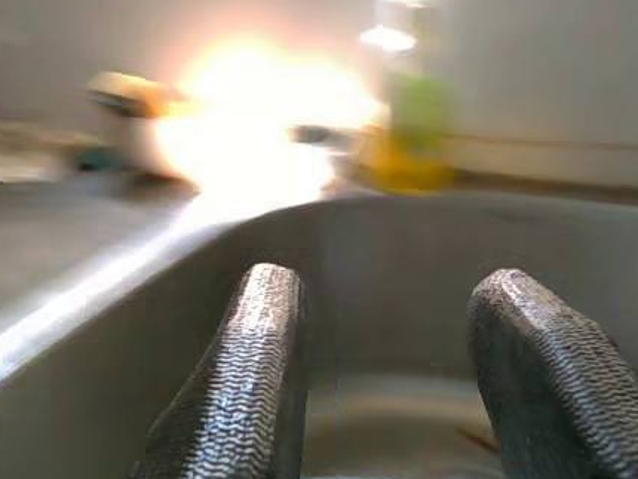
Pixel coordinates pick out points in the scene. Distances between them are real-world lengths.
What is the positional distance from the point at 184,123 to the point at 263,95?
0.11 metres

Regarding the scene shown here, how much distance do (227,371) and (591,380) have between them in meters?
0.04

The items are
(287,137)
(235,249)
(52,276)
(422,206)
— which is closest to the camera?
(52,276)

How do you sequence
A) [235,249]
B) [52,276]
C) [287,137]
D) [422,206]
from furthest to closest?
[287,137], [422,206], [235,249], [52,276]

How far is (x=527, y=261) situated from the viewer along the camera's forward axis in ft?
1.61

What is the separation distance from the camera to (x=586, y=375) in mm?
66

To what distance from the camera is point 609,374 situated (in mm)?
66

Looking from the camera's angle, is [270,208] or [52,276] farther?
[270,208]

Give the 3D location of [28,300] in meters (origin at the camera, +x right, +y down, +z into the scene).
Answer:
(-0.152, 0.032, 0.319)

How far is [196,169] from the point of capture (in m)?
0.53

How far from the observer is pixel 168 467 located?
0.06 m

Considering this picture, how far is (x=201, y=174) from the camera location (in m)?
0.53

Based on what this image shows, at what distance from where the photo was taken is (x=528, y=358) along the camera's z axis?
0.248 feet

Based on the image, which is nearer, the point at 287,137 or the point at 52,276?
the point at 52,276

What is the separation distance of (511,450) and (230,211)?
1.304 feet

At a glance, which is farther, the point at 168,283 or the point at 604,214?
the point at 604,214

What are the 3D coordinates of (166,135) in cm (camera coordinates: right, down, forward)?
(-12.7, -8.7, 51.0)

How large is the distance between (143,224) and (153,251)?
6.1 cm

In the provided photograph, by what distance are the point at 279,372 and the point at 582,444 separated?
0.108 feet

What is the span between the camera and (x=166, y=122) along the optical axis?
19.97 inches

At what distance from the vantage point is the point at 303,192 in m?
0.51

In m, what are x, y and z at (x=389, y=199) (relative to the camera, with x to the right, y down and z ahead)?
(0.060, -0.034, 0.506)

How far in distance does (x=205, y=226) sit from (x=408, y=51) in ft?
0.70
